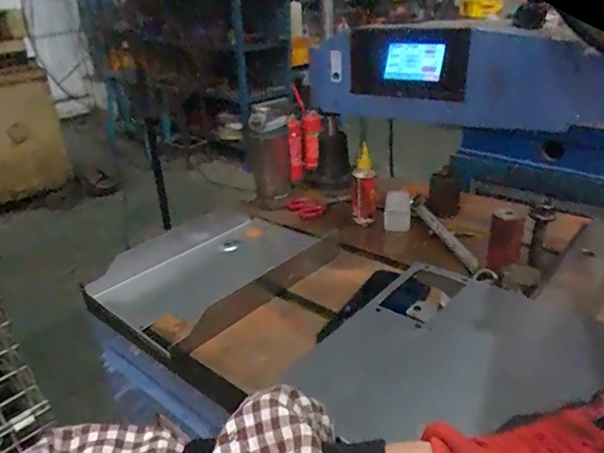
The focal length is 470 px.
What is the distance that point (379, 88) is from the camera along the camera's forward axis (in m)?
0.851

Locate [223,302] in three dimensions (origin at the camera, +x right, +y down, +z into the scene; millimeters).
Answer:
(-89, 87, 540)

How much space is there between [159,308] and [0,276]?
30.5 centimetres

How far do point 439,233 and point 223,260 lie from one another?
34.0cm

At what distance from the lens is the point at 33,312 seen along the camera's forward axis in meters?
0.869

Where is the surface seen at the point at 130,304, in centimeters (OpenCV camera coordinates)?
(-24.3, 11.1, 67.1)

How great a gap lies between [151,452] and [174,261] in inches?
20.44

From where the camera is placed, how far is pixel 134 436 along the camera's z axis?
9.41 inches

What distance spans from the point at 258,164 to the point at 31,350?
0.539 meters

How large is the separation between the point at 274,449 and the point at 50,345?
82.8cm

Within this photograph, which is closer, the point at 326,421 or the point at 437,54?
the point at 326,421

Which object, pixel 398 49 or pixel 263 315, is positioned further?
pixel 398 49

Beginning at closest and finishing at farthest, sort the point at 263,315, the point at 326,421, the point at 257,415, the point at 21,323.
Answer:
the point at 257,415 < the point at 326,421 < the point at 263,315 < the point at 21,323

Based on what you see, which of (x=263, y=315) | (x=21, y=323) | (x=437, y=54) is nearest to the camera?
(x=263, y=315)

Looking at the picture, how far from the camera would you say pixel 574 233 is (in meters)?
0.588

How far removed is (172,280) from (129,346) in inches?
4.33

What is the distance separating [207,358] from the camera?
0.567m

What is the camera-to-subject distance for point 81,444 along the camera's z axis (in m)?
0.231

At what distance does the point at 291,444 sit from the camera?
210 mm

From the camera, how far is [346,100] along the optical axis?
894 millimetres

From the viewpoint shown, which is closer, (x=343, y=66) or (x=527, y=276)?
(x=527, y=276)

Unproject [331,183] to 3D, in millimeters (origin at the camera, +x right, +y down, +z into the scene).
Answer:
(59, -86, 950)

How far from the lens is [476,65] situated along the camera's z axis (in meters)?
0.698
